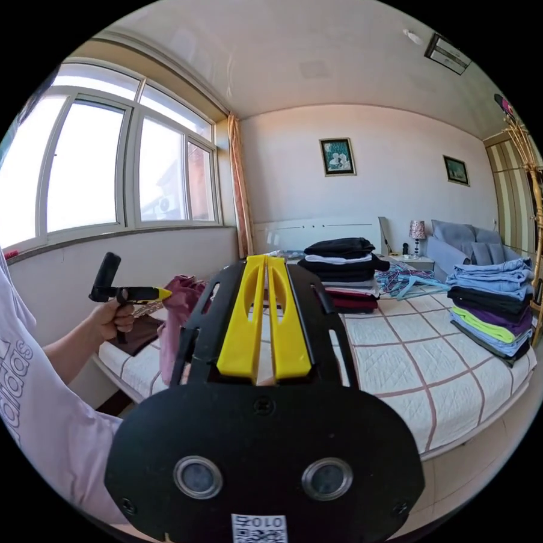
What's the extra depth of the spot at pixel (x=317, y=205) beyond the spot at pixel (x=154, y=147)?
A. 1.07 meters
B. 0.60 meters
=> A
What's the extra depth of the spot at pixel (x=207, y=265) beyond the spot at pixel (x=117, y=246)?
A. 4.22 meters
B. 0.88 meters
C. 0.40 meters
D. 1.93 meters
=> B
What's the extra depth of the spot at pixel (x=233, y=170) beyond the spot at pixel (x=176, y=228)?
A. 1.63 meters
B. 0.76 meters
=> B
In this picture, how far from the camera is the spot at pixel (x=288, y=133)?
A. 2.12 meters
B. 1.07 meters
=> A
